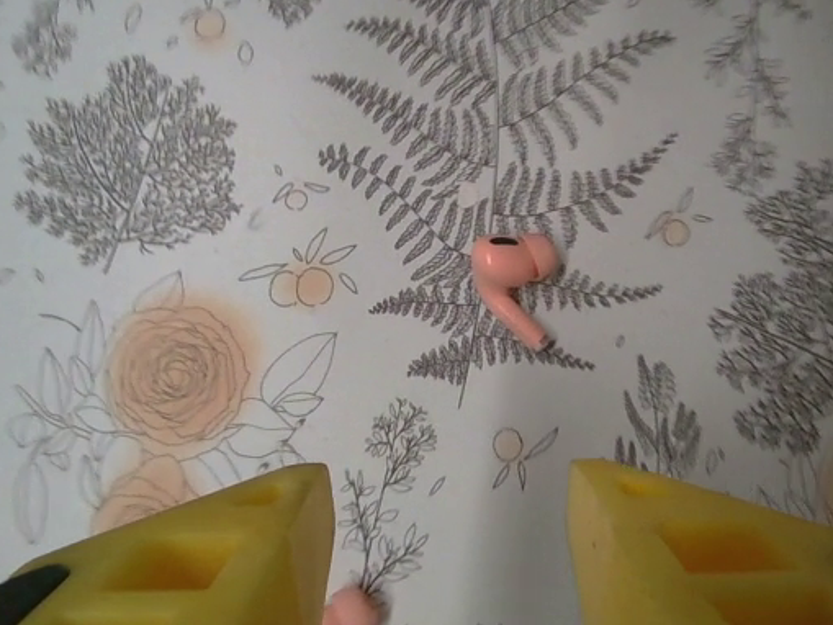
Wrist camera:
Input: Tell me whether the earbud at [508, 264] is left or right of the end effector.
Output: right
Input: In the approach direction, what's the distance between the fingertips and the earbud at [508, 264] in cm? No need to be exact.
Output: 8
